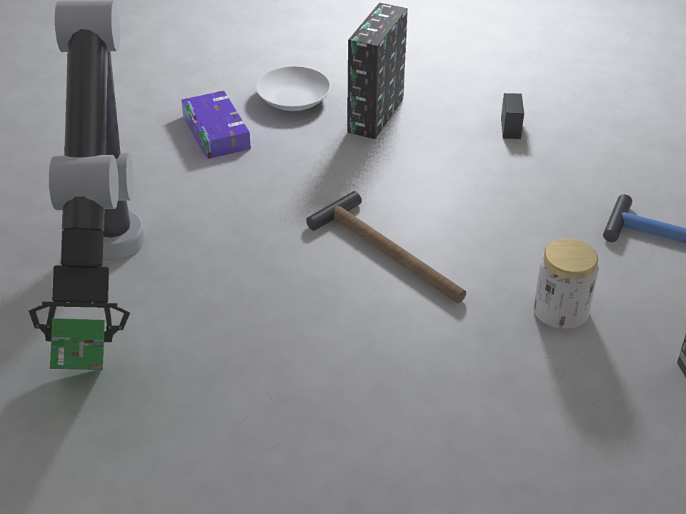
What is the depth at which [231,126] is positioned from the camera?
210.5 centimetres

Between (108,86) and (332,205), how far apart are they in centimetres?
44.6

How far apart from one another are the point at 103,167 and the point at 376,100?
0.675 meters

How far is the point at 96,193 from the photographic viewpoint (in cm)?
157.7

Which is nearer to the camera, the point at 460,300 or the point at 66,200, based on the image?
the point at 66,200

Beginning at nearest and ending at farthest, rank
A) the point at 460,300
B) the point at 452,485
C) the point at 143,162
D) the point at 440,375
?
the point at 452,485 → the point at 440,375 → the point at 460,300 → the point at 143,162

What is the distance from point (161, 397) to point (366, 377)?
30.9cm

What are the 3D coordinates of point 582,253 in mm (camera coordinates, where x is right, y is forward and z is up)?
(371, 1703, 5)

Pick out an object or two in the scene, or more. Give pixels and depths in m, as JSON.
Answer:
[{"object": "box", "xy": [512, 116], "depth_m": 2.113}]

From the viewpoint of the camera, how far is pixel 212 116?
6.984ft

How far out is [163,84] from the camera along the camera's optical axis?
7.514 feet

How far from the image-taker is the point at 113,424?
1598mm

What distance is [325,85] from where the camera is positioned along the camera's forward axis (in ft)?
7.364

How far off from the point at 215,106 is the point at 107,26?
1.642 feet

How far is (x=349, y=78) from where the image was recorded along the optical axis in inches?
81.83

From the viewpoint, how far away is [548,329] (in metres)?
1.751

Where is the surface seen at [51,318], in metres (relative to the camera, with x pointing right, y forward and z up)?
(-0.416, 1.569, -0.088)

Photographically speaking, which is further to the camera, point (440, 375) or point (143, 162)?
point (143, 162)
